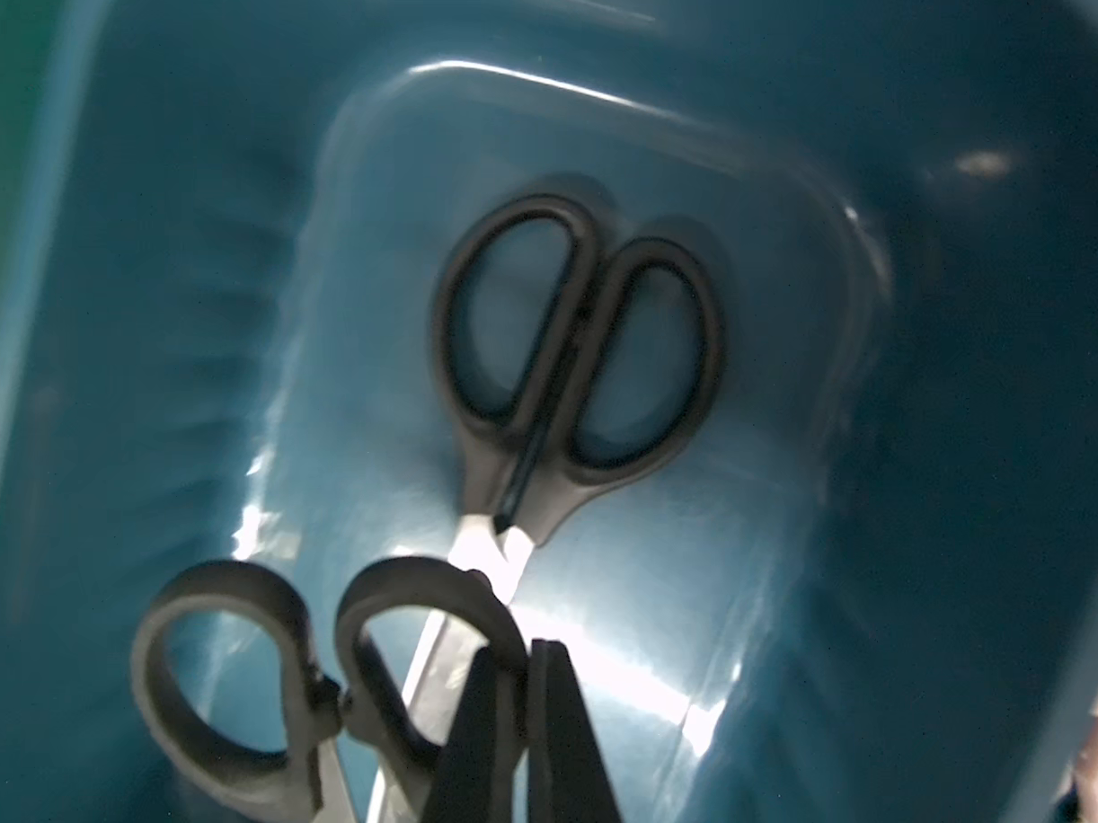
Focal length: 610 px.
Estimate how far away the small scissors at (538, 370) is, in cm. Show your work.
Real size ≈ 6.4 cm
Edge pixels: (448, 267), (634, 480)
Size in pixels = sqrt((634 - 448)^2 + (480 - 267)^2) = 283 px
Distance = focal length * real size / size in pixels = 610 * 6.4 / 283 = 13.8 cm
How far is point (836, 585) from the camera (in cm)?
13.4
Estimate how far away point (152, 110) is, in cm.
10.1
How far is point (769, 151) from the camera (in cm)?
13.4
